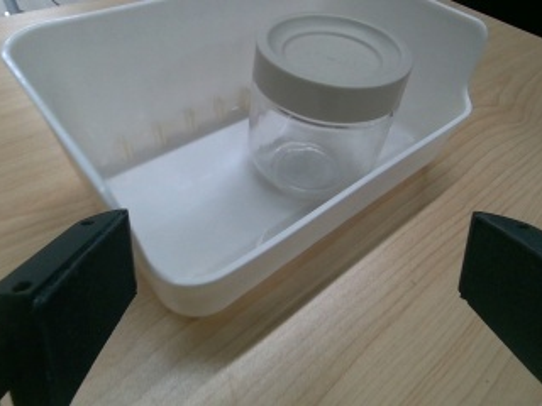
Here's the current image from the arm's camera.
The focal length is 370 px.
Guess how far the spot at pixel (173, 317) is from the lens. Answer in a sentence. That's 18.2 centimetres.
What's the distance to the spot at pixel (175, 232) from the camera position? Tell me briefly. Maybe 21.4 centimetres.
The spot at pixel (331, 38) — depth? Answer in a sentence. That's 19.9 centimetres.
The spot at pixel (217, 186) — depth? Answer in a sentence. I'd estimate 23.9 centimetres.
